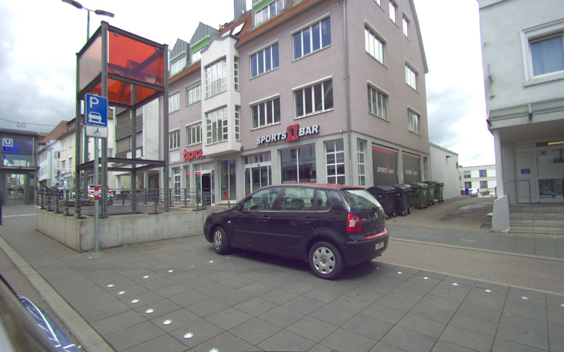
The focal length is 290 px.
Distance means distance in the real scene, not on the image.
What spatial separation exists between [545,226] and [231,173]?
16184mm

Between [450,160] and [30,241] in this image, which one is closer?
[30,241]

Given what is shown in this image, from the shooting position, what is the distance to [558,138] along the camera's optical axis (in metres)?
11.6

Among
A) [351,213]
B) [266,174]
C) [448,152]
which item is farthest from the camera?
[448,152]

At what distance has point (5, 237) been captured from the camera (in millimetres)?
7939

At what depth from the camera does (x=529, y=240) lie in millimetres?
7965

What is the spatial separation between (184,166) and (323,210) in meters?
19.4

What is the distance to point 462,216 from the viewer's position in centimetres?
1280

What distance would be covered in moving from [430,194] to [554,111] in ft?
31.8

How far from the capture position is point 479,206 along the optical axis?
1640cm

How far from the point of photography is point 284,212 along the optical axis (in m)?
4.88

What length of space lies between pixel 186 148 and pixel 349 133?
44.2 feet

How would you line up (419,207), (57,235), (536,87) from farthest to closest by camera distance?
(419,207) → (536,87) → (57,235)

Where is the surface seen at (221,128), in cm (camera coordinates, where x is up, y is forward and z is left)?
(341, 2205, 420)

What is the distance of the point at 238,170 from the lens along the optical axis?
710 inches

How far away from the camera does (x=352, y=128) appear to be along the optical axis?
42.6 ft

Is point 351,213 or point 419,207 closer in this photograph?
point 351,213

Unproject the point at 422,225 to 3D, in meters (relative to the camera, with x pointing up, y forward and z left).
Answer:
(-1.81, 10.81, -5.34)

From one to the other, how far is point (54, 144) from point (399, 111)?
61556mm

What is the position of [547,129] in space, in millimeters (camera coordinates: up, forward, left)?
(1541, 10198, -9374)

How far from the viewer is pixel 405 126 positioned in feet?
59.7

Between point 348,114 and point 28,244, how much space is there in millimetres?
11617

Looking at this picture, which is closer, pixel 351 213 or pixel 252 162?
pixel 351 213
